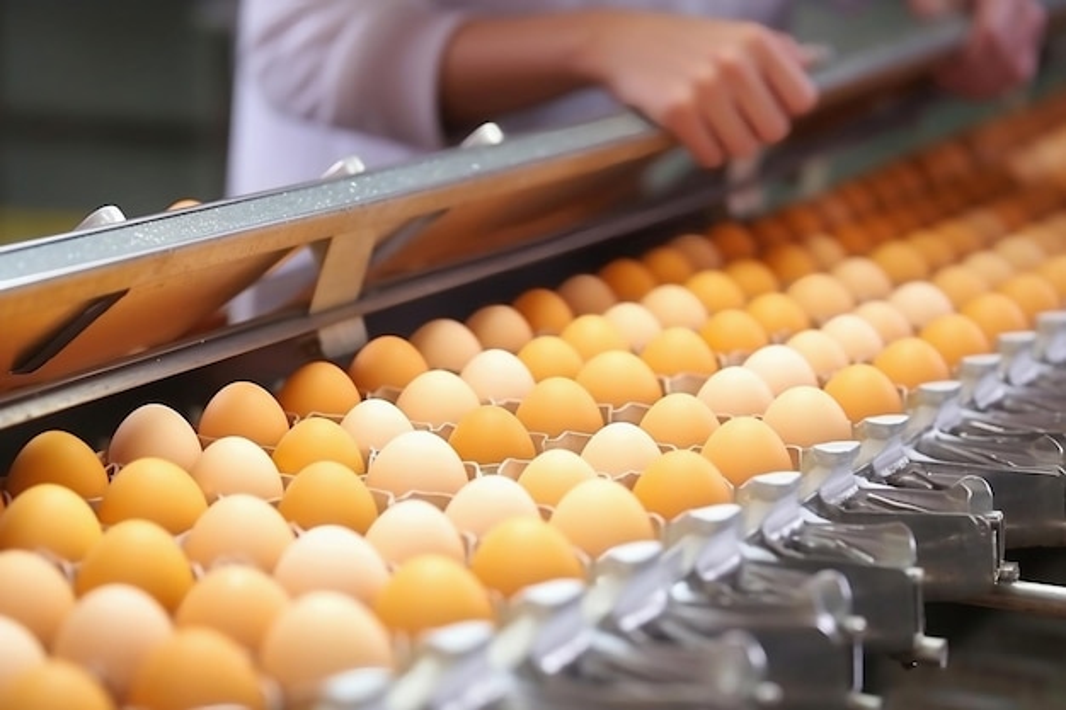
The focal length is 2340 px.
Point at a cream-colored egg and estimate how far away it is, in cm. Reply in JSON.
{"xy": [332, 564], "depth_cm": 91.6}
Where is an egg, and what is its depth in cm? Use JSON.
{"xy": [322, 642], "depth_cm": 84.8}
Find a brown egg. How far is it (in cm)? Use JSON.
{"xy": [416, 465], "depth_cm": 103.8}
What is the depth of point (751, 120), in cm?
146.6
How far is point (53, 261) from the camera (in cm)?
96.5
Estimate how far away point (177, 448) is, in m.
1.06
